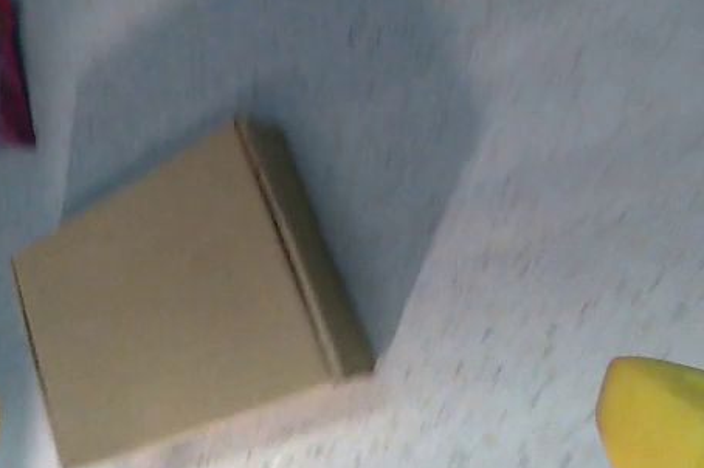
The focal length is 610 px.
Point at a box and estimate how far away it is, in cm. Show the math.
Position in the image: (185, 304)
Edges: (139, 179), (220, 419)
Apparent size = sqrt((220 - 139)**2 + (419 - 179)**2) = 253 px
Actual size ~ 13.3 cm
Depth = focal length * actual size / apparent size = 610 * 13.3 / 253 = 32.1 cm
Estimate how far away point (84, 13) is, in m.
0.426
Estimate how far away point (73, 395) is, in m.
0.355
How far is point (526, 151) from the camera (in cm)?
28.0
